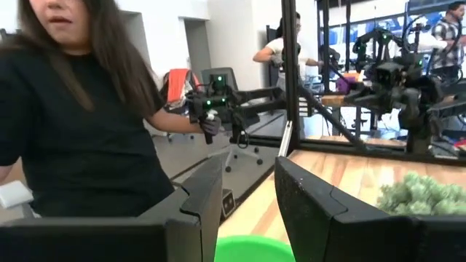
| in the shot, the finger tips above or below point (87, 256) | Above. |
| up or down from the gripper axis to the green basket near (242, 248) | Down. |
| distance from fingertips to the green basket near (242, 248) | 19.8 cm. |
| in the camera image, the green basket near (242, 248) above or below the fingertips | Below. |
